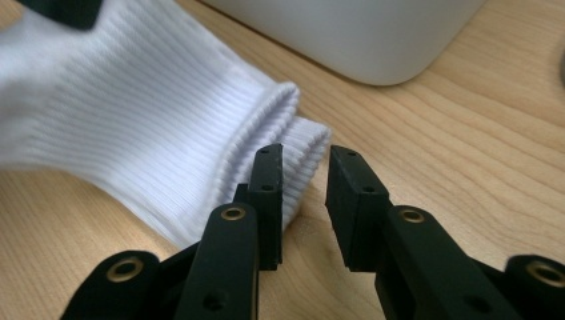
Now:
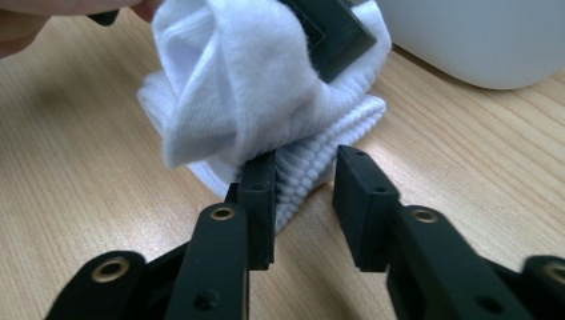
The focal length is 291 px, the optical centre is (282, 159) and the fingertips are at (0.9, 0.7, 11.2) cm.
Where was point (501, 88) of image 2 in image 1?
[391, 84]
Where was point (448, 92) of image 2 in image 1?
[348, 91]
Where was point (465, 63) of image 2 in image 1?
[353, 66]
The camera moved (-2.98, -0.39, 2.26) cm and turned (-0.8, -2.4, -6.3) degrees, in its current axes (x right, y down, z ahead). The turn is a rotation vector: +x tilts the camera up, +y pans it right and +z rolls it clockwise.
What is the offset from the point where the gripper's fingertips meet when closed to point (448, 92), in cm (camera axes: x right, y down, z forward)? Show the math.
Same point in image 1: (348, 91)
Lens distortion: small
With the camera's turn undone = (348, 91) rotated by (0.8, 2.4, 6.3) degrees = (369, 94)
Shift in x = 369 - 448 = -79 px
Pixels from centre = 369 - 282 = 87 px
Depth = (focal length * move right - pixels from centre * move ahead) / shift = (291 * (-2.98) - 87 * 2.26) / (-79) = (-867.18 - 196.62) / (-79) = -1063.8 / (-79) = 13.5 cm
Right of the camera = (x - centre x) * depth / focal length = (448 - 282) * 13.5 / 291 = 7.7 cm
Down from the camera = (y - centre y) * depth / focal length = (92 - 159) * 13.5 / 291 = -3.1 cm
From the fingertips = (right, down, depth) - fingertips = (7.7, -3.1, 13.5) - (0.9, 0.7, 11.2) = (6.8, -3.8, 2.3) cm
Between the fingers? no
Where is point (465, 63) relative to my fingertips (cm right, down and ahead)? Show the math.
Same point in image 1: (353, 66)
Lens distortion: small
With the camera's turn undone = (353, 66) rotated by (0.8, 2.4, 6.3) degrees = (377, 70)
Shift in x = 377 - 465 = -88 px
Pixels from centre = 377 - 282 = 95 px
Depth = (focal length * move right - pixels from centre * move ahead) / shift = (291 * (-2.98) - 95 * 2.26) / (-88) = (-867.18 - 214.7) / (-88) = -1081.88 / (-88) = 12.3 cm
Right of the camera ~ 7.9 cm
Down from the camera ~ -4.1 cm
From the fingertips = (right, down, depth) - fingertips = (7.9, -4.1, 12.3) - (0.9, 0.7, 11.2) = (7.0, -4.8, 1.1) cm
Between the fingers? no
